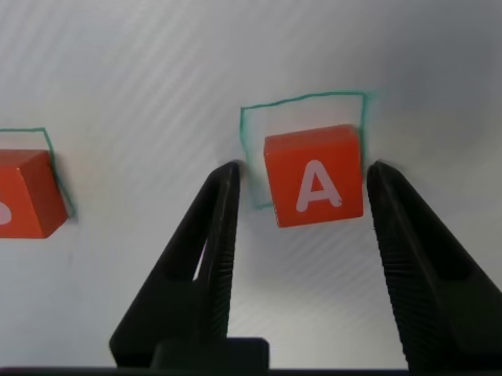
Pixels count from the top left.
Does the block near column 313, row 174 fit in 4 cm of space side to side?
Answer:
yes
